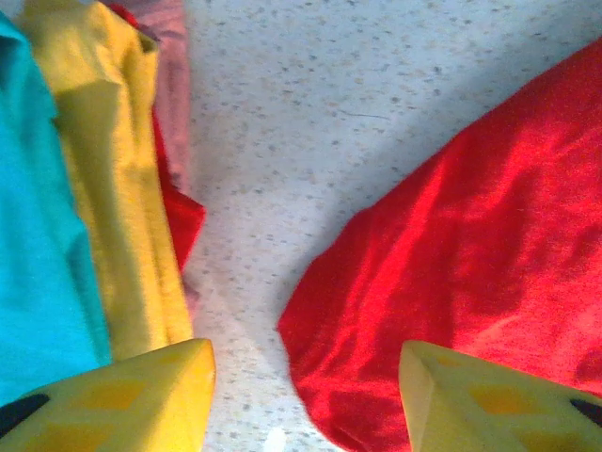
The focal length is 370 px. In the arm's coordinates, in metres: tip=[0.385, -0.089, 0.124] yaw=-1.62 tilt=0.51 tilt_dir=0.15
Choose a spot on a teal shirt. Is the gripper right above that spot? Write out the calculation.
Teal shirt: at (53, 327)
Spot straight below the gripper: (327, 299)
Error right in the image: about -0.106 m
Error up in the image: about -0.005 m
Image right, in the arm's axes = (cos(yaw), sin(yaw)) = (cos(-1.62), sin(-1.62)) = (-0.049, -0.999)
Image up, in the arm's axes = (-sin(yaw), cos(yaw)) = (0.999, -0.049)
Move = error right * image right + error up * image up = -0.106 * (-0.049, -0.999) + (-0.005) * (0.999, -0.049) = (0.000, 0.106) m
Goal = tip + move = (0.385, -0.089) + (0.000, 0.106) = (0.385, 0.017) m
Length of the move = sqrt(0.000^2 + 0.106^2) = 0.106 m
Lined up (within 0.02 m)? 0.106 >= 0.02, so no
